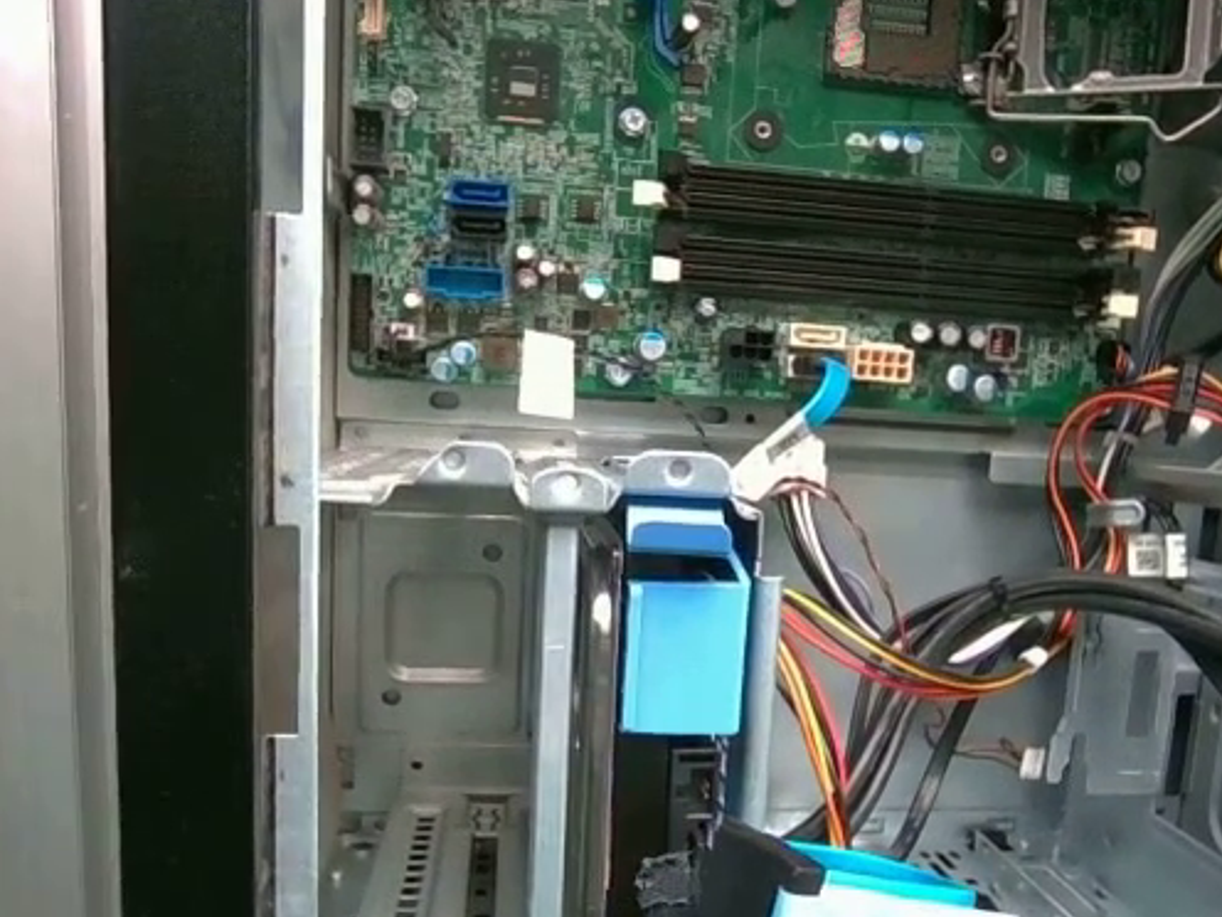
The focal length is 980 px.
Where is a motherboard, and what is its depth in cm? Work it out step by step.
Location: (710, 163)
Edges: (351, 182), (1139, 182)
Span in pixels = 1139 - 351 = 788 px
True span ≈ 24.4 cm
Distance = focal length × true span / span in pixels = 980 × 24.4 / 788 = 30.3 cm
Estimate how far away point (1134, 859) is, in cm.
30.3
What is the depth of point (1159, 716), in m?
0.291
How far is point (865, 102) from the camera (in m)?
0.296
